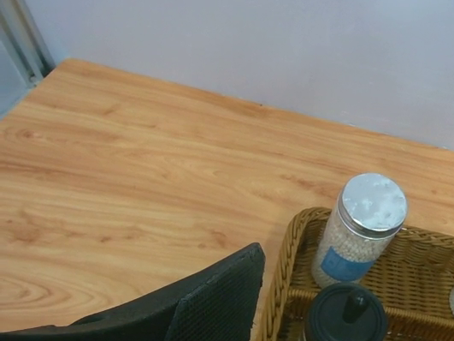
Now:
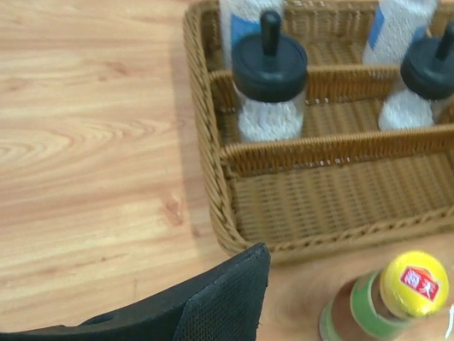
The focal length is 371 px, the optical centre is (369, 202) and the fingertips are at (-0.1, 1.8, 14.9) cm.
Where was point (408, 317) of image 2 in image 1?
out of view
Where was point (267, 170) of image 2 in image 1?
out of view
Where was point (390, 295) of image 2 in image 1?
out of view
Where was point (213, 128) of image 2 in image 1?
out of view
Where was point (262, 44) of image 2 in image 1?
[344, 309]
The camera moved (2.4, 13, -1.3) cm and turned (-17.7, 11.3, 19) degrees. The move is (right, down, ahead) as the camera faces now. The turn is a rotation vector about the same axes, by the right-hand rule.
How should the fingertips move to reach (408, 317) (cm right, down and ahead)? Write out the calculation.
In image 1: out of view, so can't triangulate
Estimated depth ≈ 17.6 cm
Right of the camera = (x - centre x) * depth / focal length = (408 - 369) * 17.6 / 371 = 1.9 cm
Down from the camera = (y - centre y) * depth / focal length = (317 - 202) * 17.6 / 371 = 5.5 cm
From the fingertips = (right, down, depth) - fingertips = (1.9, 5.5, 17.6) - (-0.1, 1.8, 14.9) = (2.0, 3.7, 2.7) cm
Between the fingers? no
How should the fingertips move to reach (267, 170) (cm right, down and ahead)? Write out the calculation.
In image 1: out of view, so can't triangulate
Estimated depth ≈ 37.0 cm
Right of the camera = (x - centre x) * depth / focal length = (267 - 369) * 37.0 / 371 = -10.2 cm
Down from the camera = (y - centre y) * depth / focal length = (170 - 202) * 37.0 / 371 = -3.2 cm
From the fingertips = (right, down, depth) - fingertips = (-10.2, -3.2, 37.0) - (-0.1, 1.8, 14.9) = (-10.1, -5.0, 22.1) cm
Between the fingers? no
